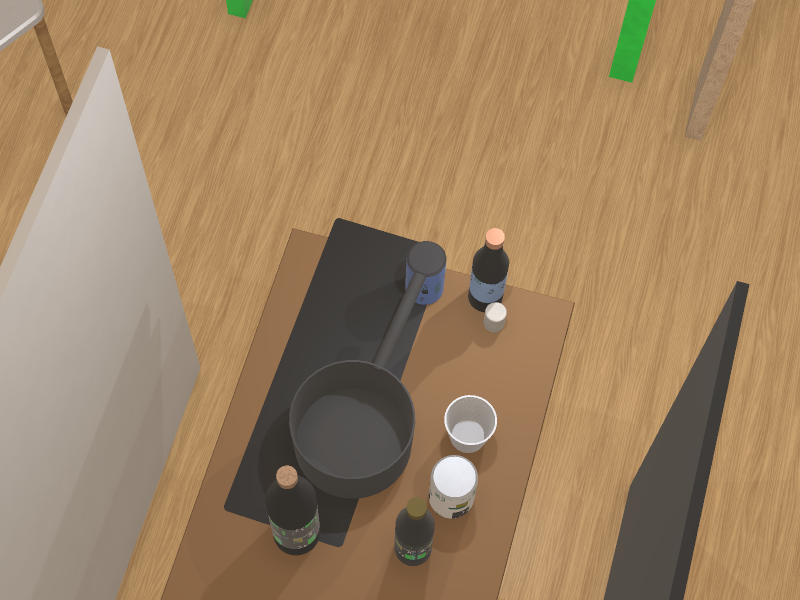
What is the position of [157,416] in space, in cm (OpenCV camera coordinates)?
(-51.7, 24.8, 319.5)

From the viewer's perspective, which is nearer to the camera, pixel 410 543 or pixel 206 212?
pixel 410 543

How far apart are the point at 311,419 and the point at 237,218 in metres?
1.242

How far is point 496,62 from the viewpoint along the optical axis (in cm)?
383.7

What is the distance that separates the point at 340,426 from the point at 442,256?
0.329 m

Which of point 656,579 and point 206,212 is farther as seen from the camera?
point 206,212

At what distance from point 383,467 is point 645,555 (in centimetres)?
53.1

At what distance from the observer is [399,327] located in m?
2.428

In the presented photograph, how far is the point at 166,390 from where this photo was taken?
3.213m

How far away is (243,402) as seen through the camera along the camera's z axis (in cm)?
250.5

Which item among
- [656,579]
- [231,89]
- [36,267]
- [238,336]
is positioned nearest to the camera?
[36,267]

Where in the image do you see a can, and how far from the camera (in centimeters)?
[429,267], 247.7 centimeters

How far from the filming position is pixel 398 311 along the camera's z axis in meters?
2.435

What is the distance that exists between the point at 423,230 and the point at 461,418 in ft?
3.960

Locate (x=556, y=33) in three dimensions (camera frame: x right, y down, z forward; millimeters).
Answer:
(404, -689, 3876)

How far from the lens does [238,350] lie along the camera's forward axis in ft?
11.481

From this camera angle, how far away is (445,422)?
7.917ft

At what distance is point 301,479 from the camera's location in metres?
2.236
